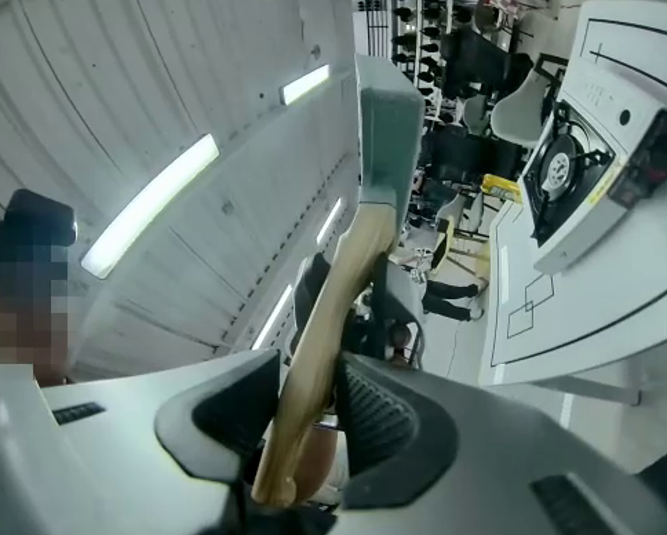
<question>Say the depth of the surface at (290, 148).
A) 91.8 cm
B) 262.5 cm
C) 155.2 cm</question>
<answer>B)</answer>
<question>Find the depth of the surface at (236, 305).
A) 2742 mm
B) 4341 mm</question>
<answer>A)</answer>
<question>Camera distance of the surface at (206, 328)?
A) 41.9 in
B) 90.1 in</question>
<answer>B)</answer>
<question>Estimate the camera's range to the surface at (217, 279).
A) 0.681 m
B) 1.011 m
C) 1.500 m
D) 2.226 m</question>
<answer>D)</answer>
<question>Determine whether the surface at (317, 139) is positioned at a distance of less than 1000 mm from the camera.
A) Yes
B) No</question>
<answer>B)</answer>
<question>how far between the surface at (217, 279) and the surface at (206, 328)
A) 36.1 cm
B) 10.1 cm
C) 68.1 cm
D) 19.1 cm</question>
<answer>C)</answer>
